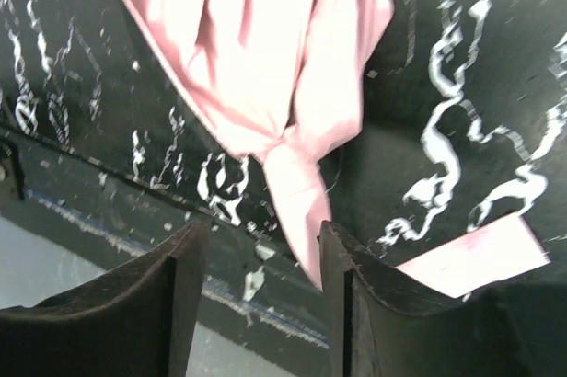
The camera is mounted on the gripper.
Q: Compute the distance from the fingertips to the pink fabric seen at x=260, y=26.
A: 9.3 cm.
